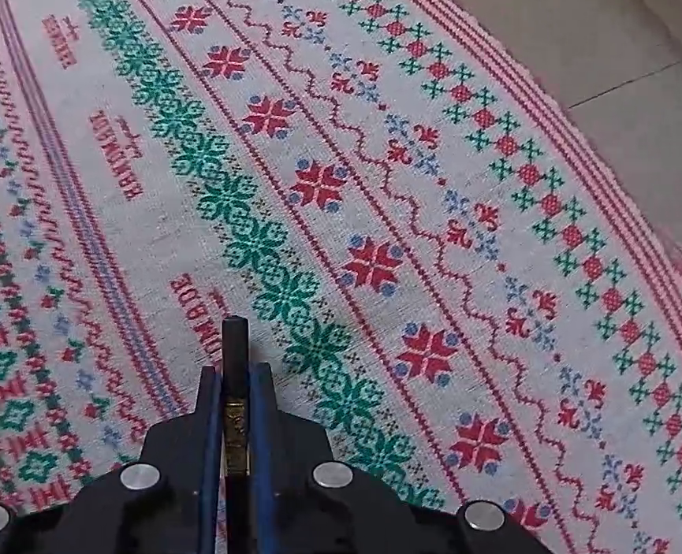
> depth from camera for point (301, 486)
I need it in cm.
8.1
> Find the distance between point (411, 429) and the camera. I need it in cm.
12.3
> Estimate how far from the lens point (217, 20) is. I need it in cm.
15.8
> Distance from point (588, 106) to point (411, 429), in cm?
46.1
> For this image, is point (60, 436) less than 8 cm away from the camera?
No
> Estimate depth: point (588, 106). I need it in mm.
446
